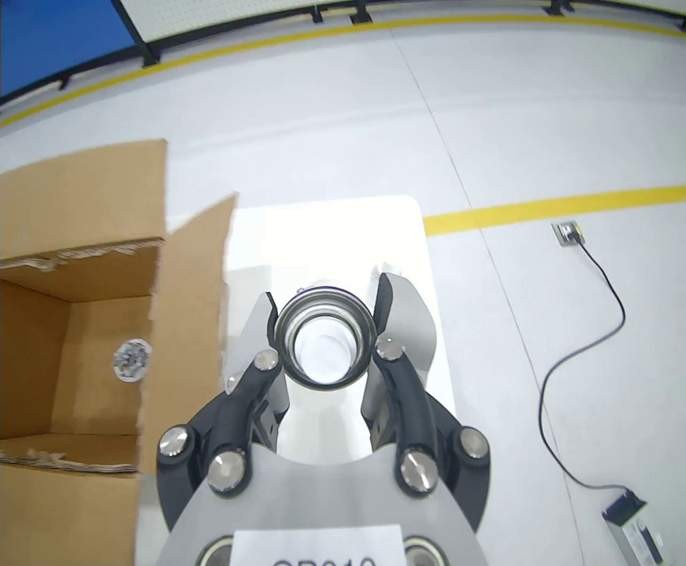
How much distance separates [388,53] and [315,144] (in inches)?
33.97

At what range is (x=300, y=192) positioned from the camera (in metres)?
1.201

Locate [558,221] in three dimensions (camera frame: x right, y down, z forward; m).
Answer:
(0.939, -0.248, 1.037)

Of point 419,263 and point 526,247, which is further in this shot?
point 526,247

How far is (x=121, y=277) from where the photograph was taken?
35.5 centimetres

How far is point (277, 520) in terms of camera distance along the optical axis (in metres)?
0.051

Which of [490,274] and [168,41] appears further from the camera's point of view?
[168,41]

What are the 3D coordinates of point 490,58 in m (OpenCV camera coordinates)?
(0.947, -1.363, 1.457)

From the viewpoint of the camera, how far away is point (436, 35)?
1554mm

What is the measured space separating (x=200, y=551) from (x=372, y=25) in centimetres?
239.3

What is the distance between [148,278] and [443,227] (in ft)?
3.322

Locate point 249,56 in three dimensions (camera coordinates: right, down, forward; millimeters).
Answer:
(-562, -1466, 1598)

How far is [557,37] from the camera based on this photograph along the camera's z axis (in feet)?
4.925

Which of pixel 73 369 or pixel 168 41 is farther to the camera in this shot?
pixel 168 41

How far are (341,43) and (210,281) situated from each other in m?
2.051

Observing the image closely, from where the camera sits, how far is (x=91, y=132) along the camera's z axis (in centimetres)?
145.2

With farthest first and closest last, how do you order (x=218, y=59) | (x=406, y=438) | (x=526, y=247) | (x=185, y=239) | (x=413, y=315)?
(x=218, y=59), (x=526, y=247), (x=185, y=239), (x=413, y=315), (x=406, y=438)

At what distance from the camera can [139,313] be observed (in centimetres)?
41.1

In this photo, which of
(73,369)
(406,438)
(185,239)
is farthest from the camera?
(73,369)

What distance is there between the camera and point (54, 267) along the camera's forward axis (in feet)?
1.015

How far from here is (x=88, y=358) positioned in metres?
0.390

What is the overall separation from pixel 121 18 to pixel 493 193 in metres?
2.419

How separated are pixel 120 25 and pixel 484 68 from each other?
90.31 inches
